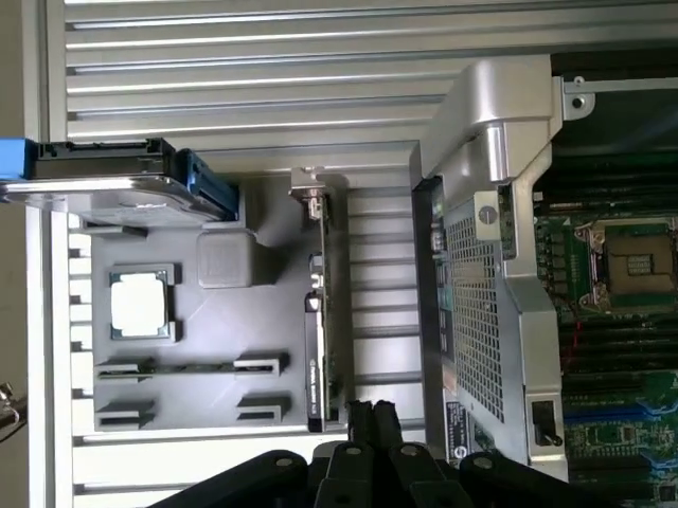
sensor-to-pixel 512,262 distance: 20.2 cm
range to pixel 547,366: 18.4 cm
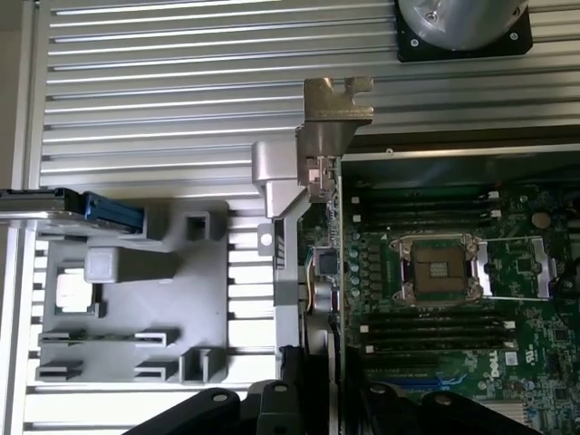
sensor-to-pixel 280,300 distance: 24.6 cm
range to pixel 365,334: 37.2 cm
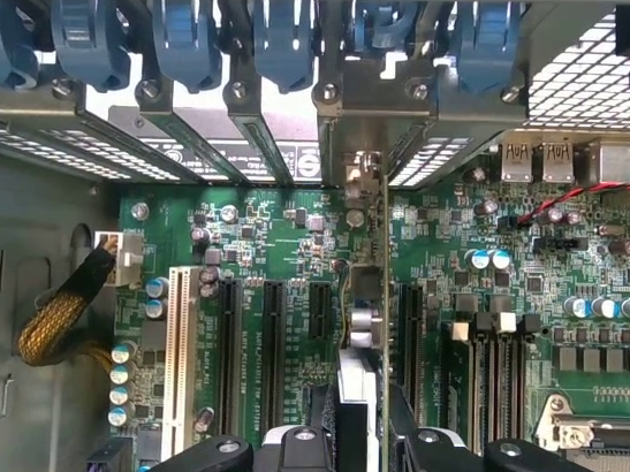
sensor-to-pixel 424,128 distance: 10.8 cm
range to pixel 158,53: 9.0 cm
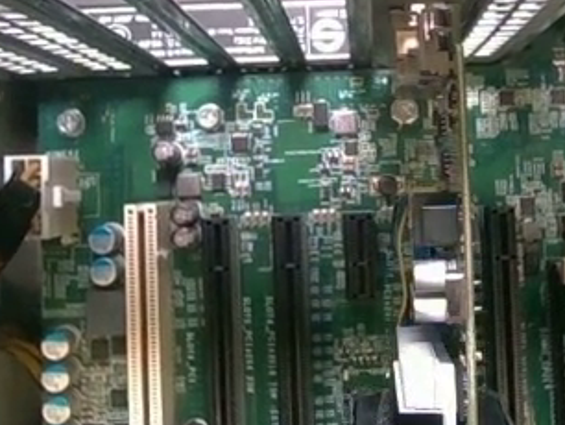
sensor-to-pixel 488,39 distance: 17.5 cm
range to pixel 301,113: 21.9 cm
